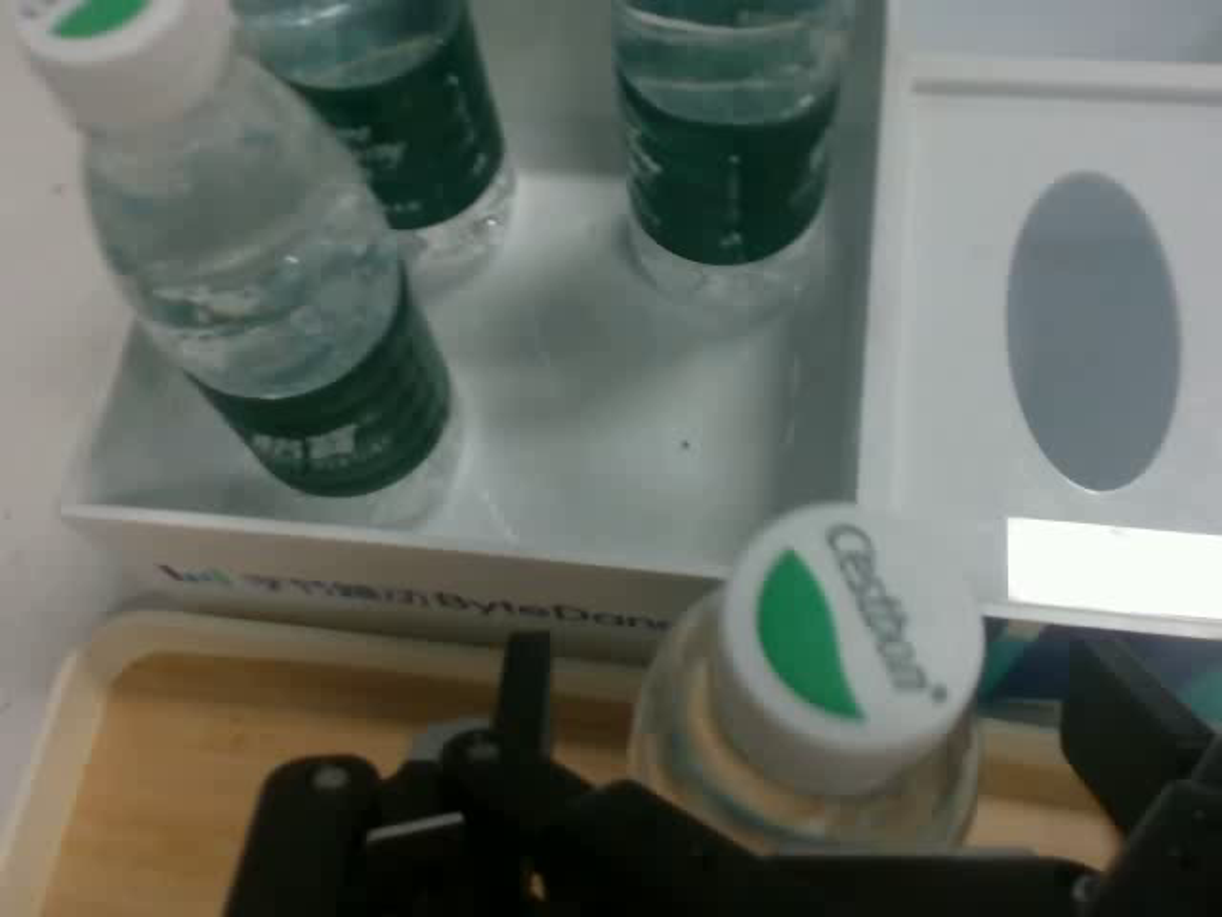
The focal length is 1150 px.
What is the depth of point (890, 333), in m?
0.289
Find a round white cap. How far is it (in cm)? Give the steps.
Position in the image: (850, 629)
Edges: (812, 794), (881, 516)
Apparent span = √((881 - 812)² + (794 - 516)²) = 286 px
True span ≈ 4.1 cm
Distance = focal length × true span / apparent span = 1150 × 4.1 / 286 = 16.5 cm
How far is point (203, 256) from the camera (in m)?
0.233
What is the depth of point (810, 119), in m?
0.297
